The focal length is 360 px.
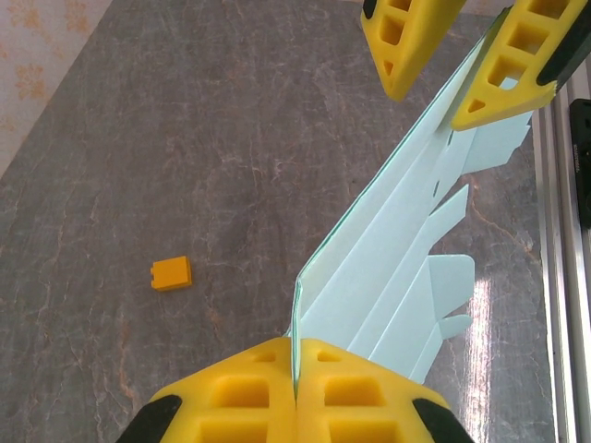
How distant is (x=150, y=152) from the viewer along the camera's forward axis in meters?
0.50

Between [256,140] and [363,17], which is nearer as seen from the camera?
[363,17]

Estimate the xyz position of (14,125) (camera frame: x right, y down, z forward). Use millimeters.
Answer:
(-387, -135, 503)

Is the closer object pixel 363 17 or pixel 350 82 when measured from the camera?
pixel 363 17

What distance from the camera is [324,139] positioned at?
0.50m

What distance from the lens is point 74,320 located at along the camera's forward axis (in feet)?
1.34

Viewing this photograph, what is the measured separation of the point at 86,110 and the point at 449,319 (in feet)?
1.84

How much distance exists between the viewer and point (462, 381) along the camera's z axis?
1.204 feet

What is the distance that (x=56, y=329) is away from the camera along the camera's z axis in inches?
15.96

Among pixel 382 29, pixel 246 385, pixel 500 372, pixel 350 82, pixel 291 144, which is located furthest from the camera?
pixel 350 82

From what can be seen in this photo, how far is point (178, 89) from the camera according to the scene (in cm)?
54.8

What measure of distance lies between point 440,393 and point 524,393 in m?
0.08

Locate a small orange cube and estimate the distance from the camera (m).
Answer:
(172, 273), 0.411 m

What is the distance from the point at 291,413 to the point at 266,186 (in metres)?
0.42

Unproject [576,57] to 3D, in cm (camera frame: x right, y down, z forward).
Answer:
(9.5, -5.5, 12.0)

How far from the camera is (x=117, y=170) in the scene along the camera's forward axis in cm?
49.1

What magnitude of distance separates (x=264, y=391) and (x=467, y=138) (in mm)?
203

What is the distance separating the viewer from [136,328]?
403 mm
